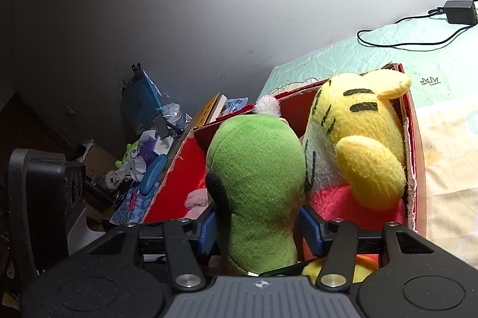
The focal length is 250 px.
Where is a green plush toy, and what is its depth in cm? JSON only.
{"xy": [254, 158], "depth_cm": 13.5}
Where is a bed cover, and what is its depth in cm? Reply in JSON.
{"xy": [468, 91], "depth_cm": 24.2}
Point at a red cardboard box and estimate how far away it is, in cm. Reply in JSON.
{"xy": [186, 171], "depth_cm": 33.4}
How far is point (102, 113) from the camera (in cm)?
119.1
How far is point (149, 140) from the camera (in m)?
0.81
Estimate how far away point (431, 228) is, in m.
0.19
